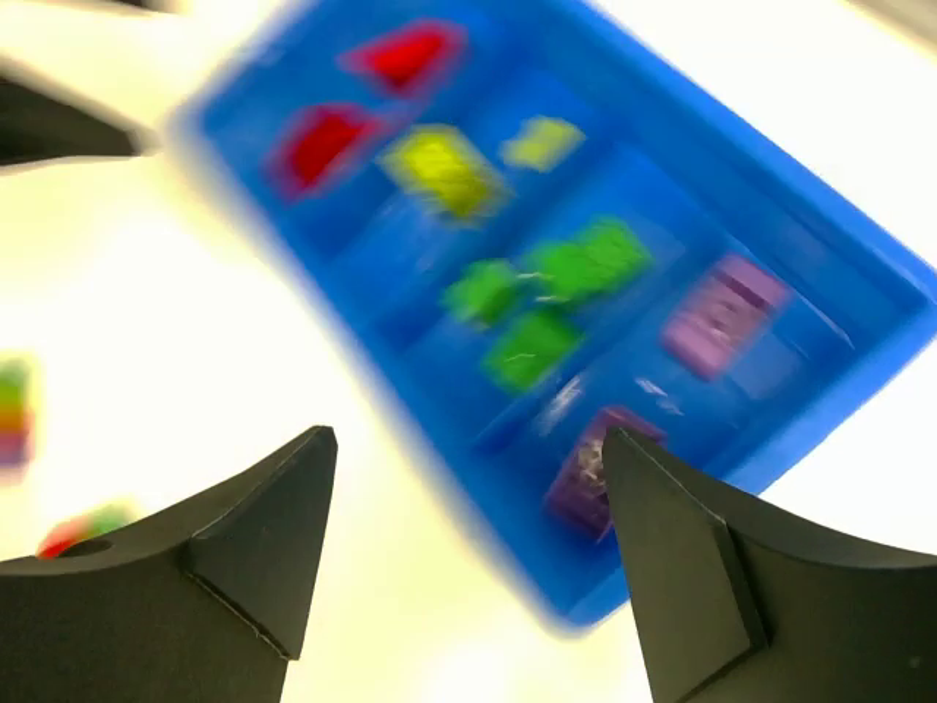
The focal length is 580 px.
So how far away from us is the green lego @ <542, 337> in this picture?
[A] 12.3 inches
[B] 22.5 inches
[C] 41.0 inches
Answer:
A
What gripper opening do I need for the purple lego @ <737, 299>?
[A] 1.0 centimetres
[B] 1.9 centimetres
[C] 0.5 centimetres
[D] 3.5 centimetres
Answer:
D
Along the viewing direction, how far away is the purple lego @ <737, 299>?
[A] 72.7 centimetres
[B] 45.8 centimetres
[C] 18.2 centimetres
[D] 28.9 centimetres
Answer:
D
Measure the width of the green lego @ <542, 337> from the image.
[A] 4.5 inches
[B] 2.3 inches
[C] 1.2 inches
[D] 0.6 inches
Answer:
C
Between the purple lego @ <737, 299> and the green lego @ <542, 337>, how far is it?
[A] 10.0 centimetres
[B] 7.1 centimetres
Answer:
A
